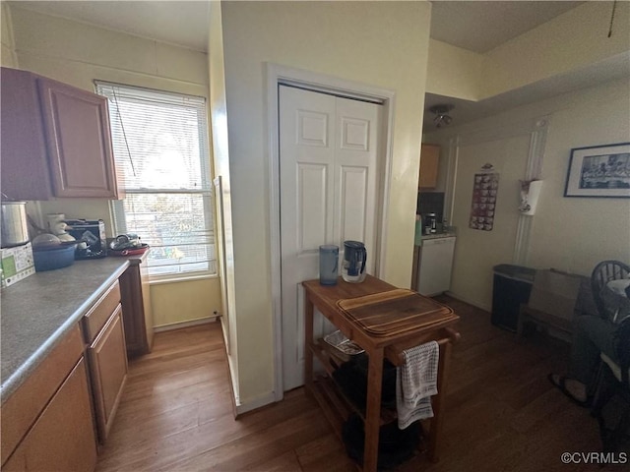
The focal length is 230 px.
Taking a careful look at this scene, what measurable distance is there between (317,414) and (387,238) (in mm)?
1334

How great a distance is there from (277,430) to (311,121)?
6.44 feet

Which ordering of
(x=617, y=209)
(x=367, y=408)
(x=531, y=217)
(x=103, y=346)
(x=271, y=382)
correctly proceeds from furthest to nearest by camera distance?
(x=531, y=217) → (x=617, y=209) → (x=271, y=382) → (x=103, y=346) → (x=367, y=408)

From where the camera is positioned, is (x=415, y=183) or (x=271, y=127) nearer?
(x=271, y=127)

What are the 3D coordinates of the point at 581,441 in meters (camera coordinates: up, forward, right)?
(-1.21, 1.39, 1.57)

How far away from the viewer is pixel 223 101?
4.34 ft

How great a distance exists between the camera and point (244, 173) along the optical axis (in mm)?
1364

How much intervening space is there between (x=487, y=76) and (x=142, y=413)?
401cm

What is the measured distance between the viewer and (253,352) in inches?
61.1

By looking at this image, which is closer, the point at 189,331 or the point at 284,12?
the point at 284,12

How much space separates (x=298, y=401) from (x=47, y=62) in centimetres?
326

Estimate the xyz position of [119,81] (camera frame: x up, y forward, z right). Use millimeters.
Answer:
(1378, 2088, -1737)

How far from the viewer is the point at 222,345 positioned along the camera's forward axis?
2299mm

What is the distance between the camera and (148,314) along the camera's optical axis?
2.17 metres

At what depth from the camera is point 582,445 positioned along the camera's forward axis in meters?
1.36

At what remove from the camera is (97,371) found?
122cm

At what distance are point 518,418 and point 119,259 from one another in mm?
3039

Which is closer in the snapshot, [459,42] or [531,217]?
[459,42]

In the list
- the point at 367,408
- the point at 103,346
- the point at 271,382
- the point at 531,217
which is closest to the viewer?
the point at 367,408

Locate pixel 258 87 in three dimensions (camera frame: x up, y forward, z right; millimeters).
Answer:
(844, 1330, -321)

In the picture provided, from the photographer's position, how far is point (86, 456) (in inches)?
42.5

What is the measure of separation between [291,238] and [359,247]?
0.45m

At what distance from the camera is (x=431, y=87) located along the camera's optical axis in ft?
7.00
